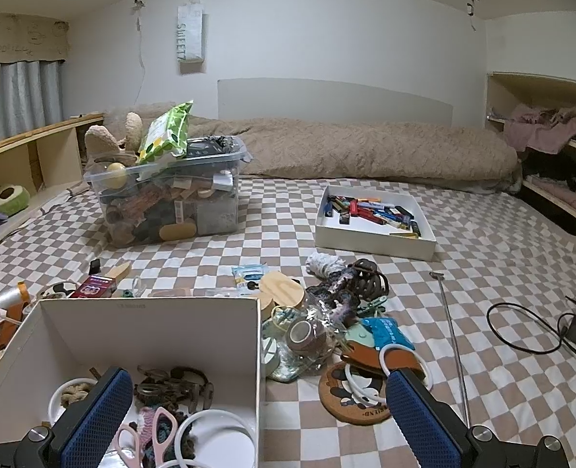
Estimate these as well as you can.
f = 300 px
<question>Compare the depth of the surface at (202, 239) and the surface at (15, 367); which is closer to the camera? Use a full sentence.</question>
<answer>In this photo, of the surface at (202, 239) and the surface at (15, 367), the one closer to the camera is the surface at (15, 367).</answer>
<question>Compare the depth of the surface at (301, 255) and the surface at (235, 109); which is closer to the camera? Use a full sentence.</question>
<answer>In this photo, of the surface at (301, 255) and the surface at (235, 109), the one closer to the camera is the surface at (301, 255).</answer>
<question>Compare the depth of the surface at (211, 379) and the surface at (164, 102); which is closer to the camera? Use a full sentence.</question>
<answer>In this photo, of the surface at (211, 379) and the surface at (164, 102), the one closer to the camera is the surface at (211, 379).</answer>
<question>Find the depth of the surface at (23, 174). Use a full sentence.</question>
<answer>The depth of the surface at (23, 174) is 90.8 centimeters.</answer>
<question>The surface at (15, 367) is how far from the surface at (23, 174)? Use a full sentence.</question>
<answer>Between the surface at (23, 174) and the surface at (15, 367), the distance is 120.6 centimeters.</answer>
